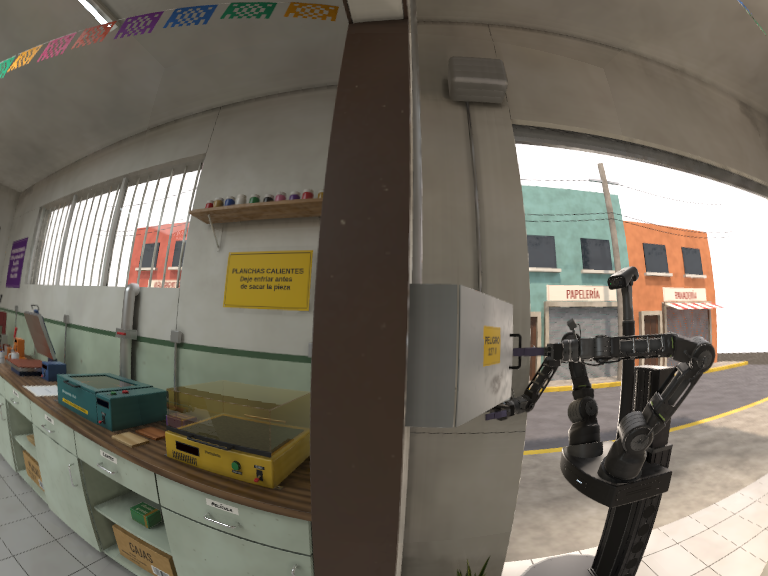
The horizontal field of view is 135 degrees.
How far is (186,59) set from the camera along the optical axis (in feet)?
4.414

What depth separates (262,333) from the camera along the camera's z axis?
1.541 m

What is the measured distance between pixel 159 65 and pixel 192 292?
1462mm

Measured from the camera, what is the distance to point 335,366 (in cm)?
57.1

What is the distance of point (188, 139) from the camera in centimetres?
184.0

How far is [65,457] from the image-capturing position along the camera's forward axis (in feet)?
2.975

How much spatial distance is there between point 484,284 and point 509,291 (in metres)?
0.125

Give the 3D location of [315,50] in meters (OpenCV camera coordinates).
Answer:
(-0.381, -1.321, 1.444)

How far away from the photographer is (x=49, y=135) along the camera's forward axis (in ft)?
5.173

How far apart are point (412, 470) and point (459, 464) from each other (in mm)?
221

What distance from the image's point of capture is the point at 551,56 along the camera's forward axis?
5.337 ft

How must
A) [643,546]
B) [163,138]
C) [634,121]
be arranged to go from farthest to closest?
1. [163,138]
2. [634,121]
3. [643,546]

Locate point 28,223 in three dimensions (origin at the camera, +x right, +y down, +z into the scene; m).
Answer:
(-4.261, -0.773, 2.137)

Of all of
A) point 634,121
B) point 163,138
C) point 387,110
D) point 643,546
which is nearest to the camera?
point 387,110

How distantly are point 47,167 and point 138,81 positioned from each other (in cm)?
221.8

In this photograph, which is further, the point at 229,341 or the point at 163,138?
the point at 163,138

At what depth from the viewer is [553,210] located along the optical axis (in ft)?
31.548

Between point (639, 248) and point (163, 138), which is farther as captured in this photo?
point (639, 248)

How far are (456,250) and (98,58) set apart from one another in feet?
8.176

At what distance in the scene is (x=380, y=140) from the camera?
0.635 meters

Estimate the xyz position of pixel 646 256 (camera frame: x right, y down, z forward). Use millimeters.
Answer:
(9355, -1123, 8898)

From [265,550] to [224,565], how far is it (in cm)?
23.6
